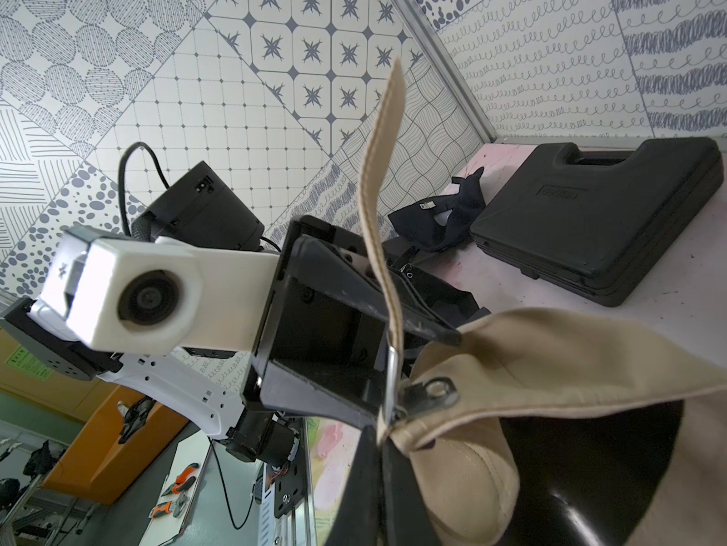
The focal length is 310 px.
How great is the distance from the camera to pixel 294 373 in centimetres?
14.1

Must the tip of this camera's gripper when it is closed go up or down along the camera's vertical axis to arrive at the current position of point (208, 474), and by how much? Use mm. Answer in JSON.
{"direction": "down", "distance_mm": 418}

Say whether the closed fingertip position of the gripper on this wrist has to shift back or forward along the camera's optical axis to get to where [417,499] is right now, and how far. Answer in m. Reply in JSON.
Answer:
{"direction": "back", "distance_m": 0.030}

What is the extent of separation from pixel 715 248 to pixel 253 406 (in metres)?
0.444

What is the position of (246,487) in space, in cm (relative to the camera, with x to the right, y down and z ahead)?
(-23.5, 40.4, 63.9)

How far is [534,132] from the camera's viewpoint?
0.648 m

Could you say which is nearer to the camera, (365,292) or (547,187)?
(365,292)

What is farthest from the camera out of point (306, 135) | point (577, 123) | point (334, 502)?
point (306, 135)

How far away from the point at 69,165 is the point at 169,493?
2.549ft

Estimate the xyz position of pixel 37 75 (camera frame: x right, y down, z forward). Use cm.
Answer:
(-58.4, -33.0, 56.3)

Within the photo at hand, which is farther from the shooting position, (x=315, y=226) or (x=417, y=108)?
(x=417, y=108)

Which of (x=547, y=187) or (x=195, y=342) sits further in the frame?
(x=547, y=187)

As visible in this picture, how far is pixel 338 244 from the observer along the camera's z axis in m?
0.177

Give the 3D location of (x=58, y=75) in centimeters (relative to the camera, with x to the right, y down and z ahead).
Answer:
(-55.2, -33.5, 56.9)

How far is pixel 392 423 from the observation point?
0.085 m

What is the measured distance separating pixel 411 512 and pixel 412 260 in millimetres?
588

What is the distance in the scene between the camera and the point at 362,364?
180 mm

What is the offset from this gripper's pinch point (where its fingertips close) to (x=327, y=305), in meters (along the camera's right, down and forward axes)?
(-0.024, -0.033, 0.070)

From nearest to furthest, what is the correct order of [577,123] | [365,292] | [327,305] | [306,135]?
[365,292] → [327,305] → [577,123] → [306,135]

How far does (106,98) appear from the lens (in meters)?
0.596

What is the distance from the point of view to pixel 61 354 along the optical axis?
359 mm

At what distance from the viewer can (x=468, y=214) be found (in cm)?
56.8

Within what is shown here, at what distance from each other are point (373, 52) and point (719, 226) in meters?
0.661

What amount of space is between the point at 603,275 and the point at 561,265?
0.142 ft

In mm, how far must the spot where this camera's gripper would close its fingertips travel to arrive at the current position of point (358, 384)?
53

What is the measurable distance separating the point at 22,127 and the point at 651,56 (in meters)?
1.016

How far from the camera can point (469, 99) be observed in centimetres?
73.7
